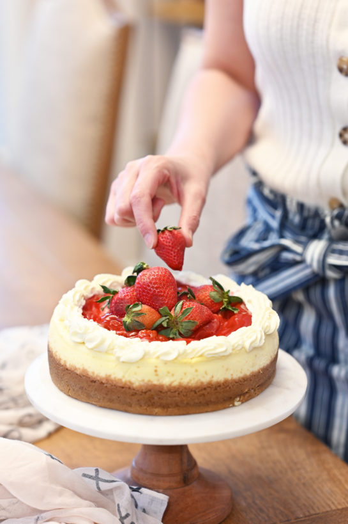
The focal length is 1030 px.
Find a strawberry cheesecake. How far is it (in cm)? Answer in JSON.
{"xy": [163, 341], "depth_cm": 98.3}
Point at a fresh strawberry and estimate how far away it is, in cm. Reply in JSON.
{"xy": [183, 319], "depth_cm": 99.1}
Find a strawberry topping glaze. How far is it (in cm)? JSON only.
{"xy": [206, 331], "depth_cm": 101.2}
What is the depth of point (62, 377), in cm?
101.1
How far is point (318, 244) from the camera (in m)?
1.255
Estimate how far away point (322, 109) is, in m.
1.238
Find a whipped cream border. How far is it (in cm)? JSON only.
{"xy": [162, 348], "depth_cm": 96.5}
